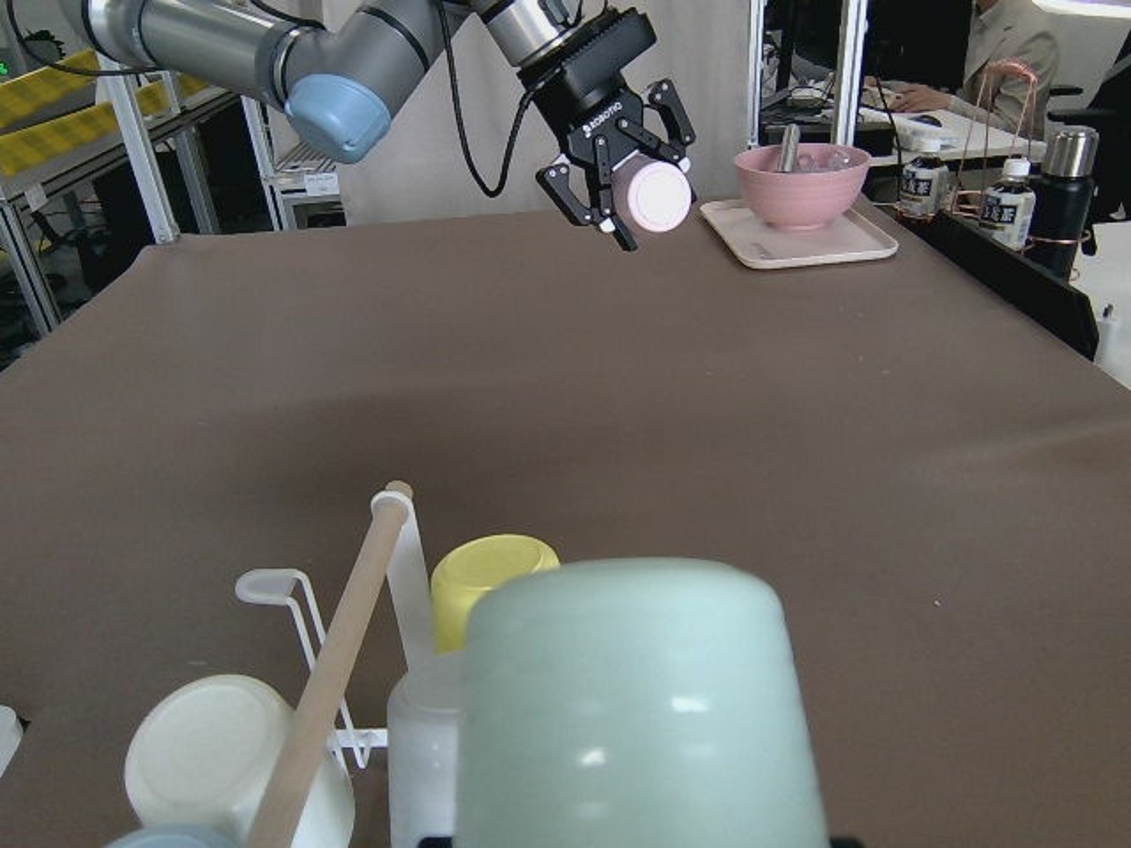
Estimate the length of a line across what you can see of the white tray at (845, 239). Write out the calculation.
Actual size ≈ 25.2 cm
Edges: (718, 232), (896, 246)
Apparent size = √((896 - 718)² + (246 - 232)²) = 179 px
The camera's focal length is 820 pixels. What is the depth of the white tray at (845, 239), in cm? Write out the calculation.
Depth = focal length × actual size / apparent size = 820 × 25.2 / 179 = 115.4 cm
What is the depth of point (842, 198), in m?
1.185
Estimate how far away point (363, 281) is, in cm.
116.8
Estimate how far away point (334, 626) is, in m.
0.313
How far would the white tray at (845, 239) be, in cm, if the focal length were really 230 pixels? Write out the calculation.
Depth = focal length × actual size / apparent size = 230 × 25.2 / 179 = 32.4 cm
